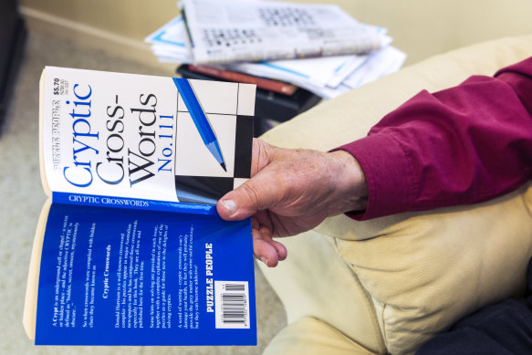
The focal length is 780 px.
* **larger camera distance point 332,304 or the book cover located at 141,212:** point 332,304
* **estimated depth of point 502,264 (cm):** 73.1
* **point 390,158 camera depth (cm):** 70.4
